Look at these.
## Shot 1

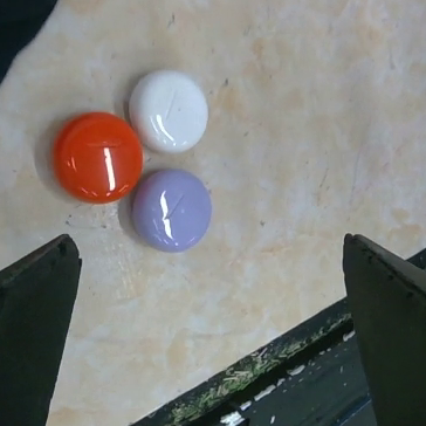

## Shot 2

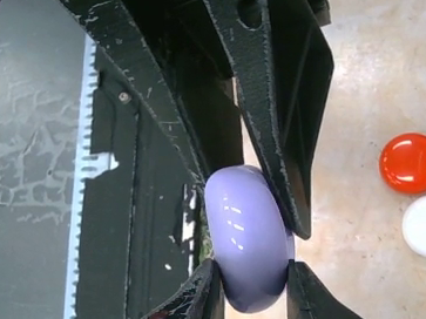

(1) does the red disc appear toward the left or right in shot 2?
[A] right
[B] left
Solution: A
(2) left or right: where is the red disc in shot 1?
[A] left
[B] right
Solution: A
